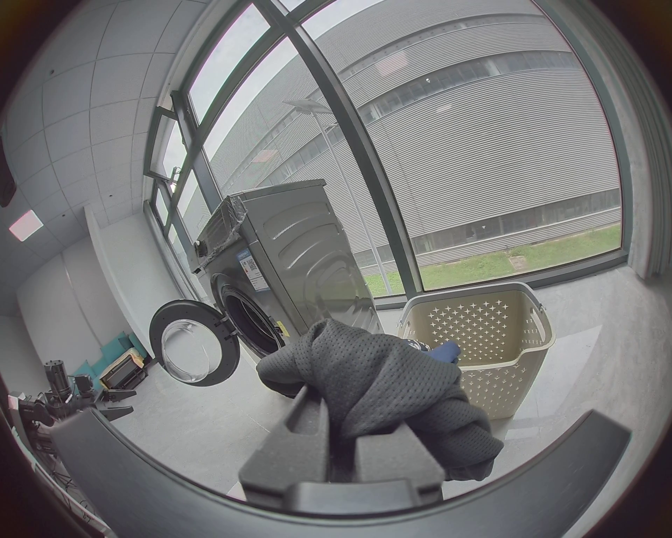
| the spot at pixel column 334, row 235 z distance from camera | 24.6 inches |
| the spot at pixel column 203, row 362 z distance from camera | 25.7 inches |
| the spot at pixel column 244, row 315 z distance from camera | 29.6 inches |
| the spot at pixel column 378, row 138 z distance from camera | 31.5 inches |
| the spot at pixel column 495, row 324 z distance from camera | 17.7 inches |
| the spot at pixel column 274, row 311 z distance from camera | 17.4 inches |
